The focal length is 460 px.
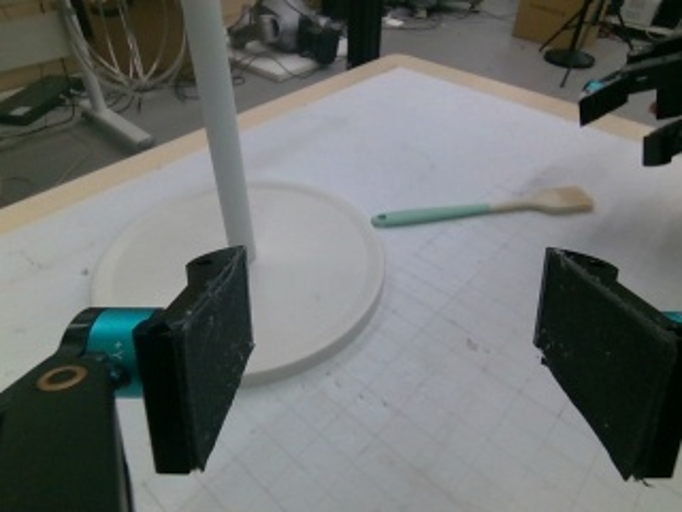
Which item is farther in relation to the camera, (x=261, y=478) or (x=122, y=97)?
(x=122, y=97)

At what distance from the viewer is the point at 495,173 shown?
459 millimetres

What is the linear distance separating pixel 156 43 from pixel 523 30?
2.146 meters

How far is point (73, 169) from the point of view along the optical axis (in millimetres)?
1630

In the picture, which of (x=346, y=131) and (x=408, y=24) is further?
(x=408, y=24)

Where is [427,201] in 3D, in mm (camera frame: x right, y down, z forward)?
(79, -50, 419)

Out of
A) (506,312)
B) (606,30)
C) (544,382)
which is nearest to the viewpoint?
(544,382)

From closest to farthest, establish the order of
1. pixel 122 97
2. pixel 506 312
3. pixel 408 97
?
pixel 506 312, pixel 408 97, pixel 122 97

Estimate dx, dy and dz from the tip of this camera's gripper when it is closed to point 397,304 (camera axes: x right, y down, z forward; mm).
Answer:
(27, 28, 212)

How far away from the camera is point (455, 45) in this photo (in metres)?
2.729

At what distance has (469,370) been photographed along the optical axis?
0.283 meters

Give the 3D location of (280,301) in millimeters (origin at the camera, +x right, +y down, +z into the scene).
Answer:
(-40, 31, 310)

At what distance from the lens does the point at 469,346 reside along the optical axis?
0.973ft

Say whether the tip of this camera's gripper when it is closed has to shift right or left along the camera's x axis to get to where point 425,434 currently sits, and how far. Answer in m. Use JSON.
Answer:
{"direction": "right", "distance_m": 0.034}

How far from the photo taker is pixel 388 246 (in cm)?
37.1

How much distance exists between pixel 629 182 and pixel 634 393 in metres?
0.462

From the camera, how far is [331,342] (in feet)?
0.931

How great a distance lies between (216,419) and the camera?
0.083 m

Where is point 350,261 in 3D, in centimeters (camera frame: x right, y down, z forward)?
(0.7, 0.4, 34.2)

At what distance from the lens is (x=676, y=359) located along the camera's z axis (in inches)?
2.53

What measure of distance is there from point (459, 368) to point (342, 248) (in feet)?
0.408

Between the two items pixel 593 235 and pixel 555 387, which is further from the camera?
pixel 593 235

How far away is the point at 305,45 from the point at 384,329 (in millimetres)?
2366

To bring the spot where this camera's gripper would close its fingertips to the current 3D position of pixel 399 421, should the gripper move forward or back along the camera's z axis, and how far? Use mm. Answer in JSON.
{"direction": "forward", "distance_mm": 145}

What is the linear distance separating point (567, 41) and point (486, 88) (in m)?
2.467

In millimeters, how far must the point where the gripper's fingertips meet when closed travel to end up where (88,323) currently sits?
65

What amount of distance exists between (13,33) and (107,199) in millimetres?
1605
